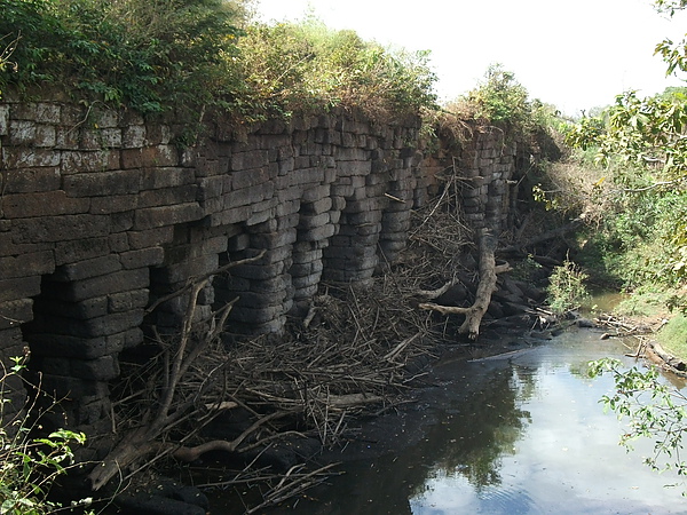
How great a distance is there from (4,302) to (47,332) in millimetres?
991

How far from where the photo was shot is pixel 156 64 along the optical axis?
7.99 metres

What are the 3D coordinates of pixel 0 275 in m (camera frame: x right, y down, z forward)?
(-2.70, 0.14, 6.62)

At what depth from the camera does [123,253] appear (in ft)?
25.4

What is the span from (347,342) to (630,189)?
4719mm

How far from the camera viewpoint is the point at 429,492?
869 cm

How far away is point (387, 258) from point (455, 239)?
2387mm

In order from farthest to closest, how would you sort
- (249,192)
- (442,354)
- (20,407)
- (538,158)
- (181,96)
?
(538,158)
(442,354)
(249,192)
(181,96)
(20,407)

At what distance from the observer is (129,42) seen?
767cm

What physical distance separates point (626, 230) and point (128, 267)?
13407 millimetres

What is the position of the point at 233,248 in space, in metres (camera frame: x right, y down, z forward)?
(-1.33, -0.10, 10.17)

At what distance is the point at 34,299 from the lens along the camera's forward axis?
7727 millimetres

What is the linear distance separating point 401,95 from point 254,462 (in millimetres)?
7125

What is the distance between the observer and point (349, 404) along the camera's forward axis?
10227mm

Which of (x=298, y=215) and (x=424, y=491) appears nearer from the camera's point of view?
(x=424, y=491)

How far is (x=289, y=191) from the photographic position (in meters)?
10.9

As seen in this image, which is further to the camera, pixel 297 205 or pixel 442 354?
pixel 442 354

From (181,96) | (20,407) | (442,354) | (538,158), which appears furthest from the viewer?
(538,158)

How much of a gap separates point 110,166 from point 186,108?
1.14 metres

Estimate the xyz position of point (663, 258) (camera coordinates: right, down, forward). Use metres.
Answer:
(3.44, 0.01, 9.06)

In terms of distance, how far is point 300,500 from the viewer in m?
8.22

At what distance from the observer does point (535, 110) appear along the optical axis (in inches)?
842

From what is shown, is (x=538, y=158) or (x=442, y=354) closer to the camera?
(x=442, y=354)
